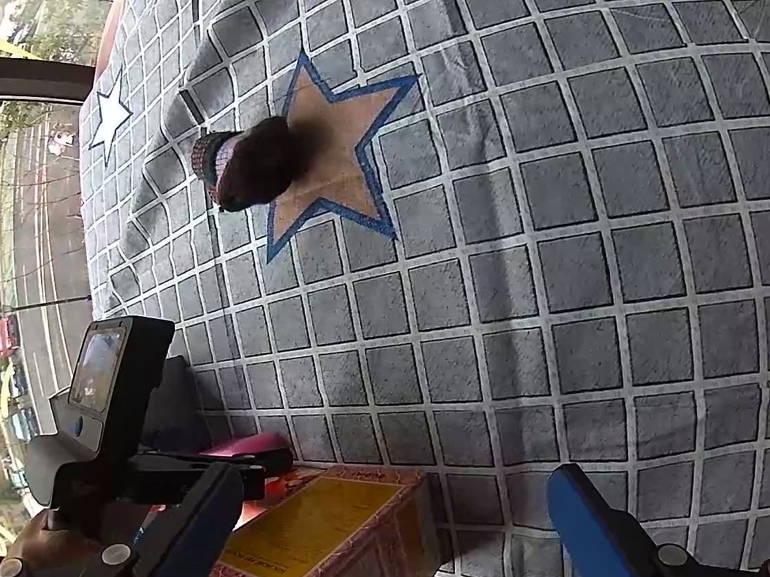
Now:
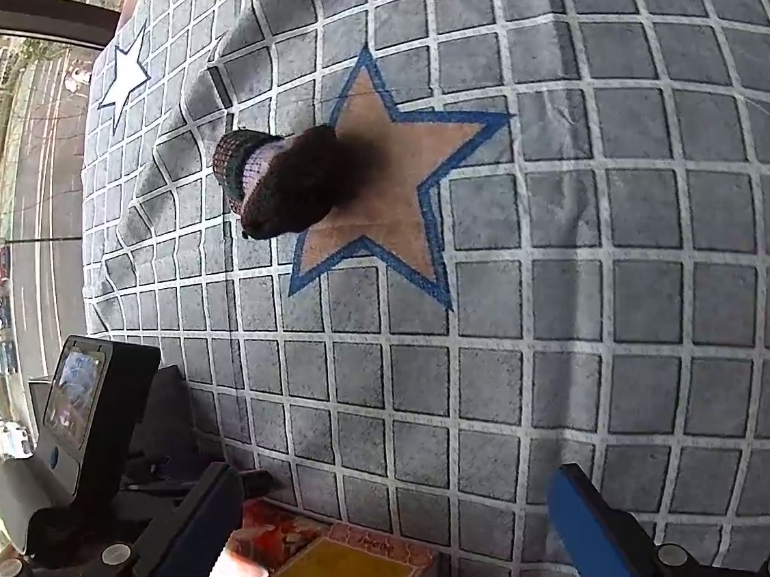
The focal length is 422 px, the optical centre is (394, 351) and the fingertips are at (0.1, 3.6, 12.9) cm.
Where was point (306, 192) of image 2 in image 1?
[269, 171]
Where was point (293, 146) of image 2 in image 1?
[252, 133]
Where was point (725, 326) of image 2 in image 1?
[635, 196]
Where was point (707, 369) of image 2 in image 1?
[629, 238]
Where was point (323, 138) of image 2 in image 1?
[277, 126]
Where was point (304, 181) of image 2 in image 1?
[266, 161]
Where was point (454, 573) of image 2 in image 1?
[446, 495]
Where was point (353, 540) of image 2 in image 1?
[347, 475]
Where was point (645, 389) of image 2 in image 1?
[573, 265]
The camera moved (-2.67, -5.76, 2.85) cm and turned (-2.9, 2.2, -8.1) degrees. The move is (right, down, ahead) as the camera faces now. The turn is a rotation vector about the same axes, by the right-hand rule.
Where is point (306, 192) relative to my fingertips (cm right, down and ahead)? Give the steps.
Same point in image 1: (269, 171)
Lens distortion: too large to triangulate
Estimated depth ≈ 21.0 cm
Right of the camera ≈ -4.6 cm
Down from the camera ≈ -8.5 cm
Offset = (right, down, depth) - fingertips = (-4.6, -8.5, 21.0) - (0.1, 3.6, 12.9) = (-4.7, -12.1, 8.1) cm
Between the fingers? no
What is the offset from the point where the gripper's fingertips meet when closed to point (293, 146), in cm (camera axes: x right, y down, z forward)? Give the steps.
Same point in image 1: (252, 133)
Lens distortion: too large to triangulate
Estimated depth ≈ 19.1 cm
Right of the camera ≈ -5.1 cm
Down from the camera ≈ -10.4 cm
Offset = (right, down, depth) - fingertips = (-5.1, -10.4, 19.1) - (0.1, 3.6, 12.9) = (-5.2, -14.0, 6.2) cm
Between the fingers? no
